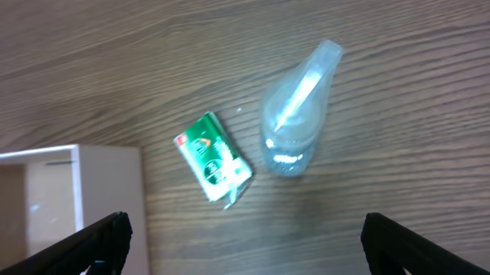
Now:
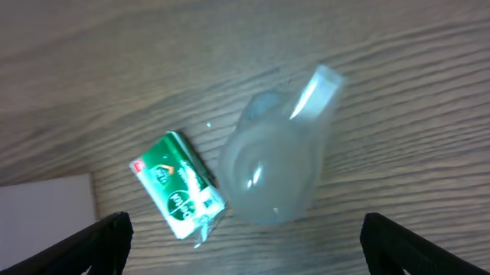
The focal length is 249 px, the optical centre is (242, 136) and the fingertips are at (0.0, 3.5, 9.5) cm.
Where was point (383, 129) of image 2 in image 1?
[389, 116]
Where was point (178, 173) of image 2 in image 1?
[213, 146]
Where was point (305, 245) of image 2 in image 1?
[319, 214]
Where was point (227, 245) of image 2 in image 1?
[251, 211]
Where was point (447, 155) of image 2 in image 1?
[446, 139]
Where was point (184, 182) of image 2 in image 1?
[219, 153]
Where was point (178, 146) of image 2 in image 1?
[215, 124]
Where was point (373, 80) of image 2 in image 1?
[381, 74]
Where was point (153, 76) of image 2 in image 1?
[194, 69]
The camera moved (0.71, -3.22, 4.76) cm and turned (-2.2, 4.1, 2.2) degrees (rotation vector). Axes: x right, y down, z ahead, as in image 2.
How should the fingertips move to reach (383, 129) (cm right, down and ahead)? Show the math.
Same point in image 1: (389, 116)
Lens distortion: small
Without the rotation = (389, 116) rotated by (2.2, -4.1, -2.2) degrees = (365, 102)
Disparity in y = 102 − 129 = -27 px
Pixels from centre = 102 − 136 = -34 px
Depth = (focal length × move down − pixels from centre × move ahead) / disparity = (249 × (-3.22) − (-34) × 4.76) / (-27) = (-801.78 − (-161.84)) / (-27) = -639.94 / (-27) = 23.7 cm
Right of the camera = (x − centre x) × depth / focal length = (383 − 242) × 23.7 / 249 = 13.4 cm
Down from the camera = (y − centre y) × depth / focal length = (129 − 136) × 23.7 / 249 = -0.7 cm
Offset = (right, down, depth) − fingertips = (13.4, -0.7, 23.7) − (0.0, 3.5, 9.5) = (13.4, -4.2, 14.2) cm
Is that point where the fingertips would close? no
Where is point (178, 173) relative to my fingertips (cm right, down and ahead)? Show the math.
Same point in image 1: (213, 146)
Lens distortion: small
Without the rotation = (213, 146) rotated by (2.2, -4.1, -2.2) degrees = (195, 138)
Disparity in y = 138 − 173 = -35 px
Pixels from centre = 138 − 136 = 2 px
Depth = (focal length × move down − pixels from centre × move ahead) / disparity = (249 × (-3.22) − 2 × 4.76) / (-35) = (-801.78 − 9.52) / (-35) = -811.3 / (-35) = 23.2 cm
Right of the camera = (x − centre x) × depth / focal length = (178 − 242) × 23.2 / 249 = -6.0 cm
Down from the camera = (y − centre y) × depth / focal length = (173 − 136) × 23.2 / 249 = 3.4 cm
Offset = (right, down, depth) − fingertips = (-6.0, 3.4, 23.2) − (0.0, 3.5, 9.5) = (-6.0, -0.1, 13.7) cm
Is that point where the fingertips would close? no
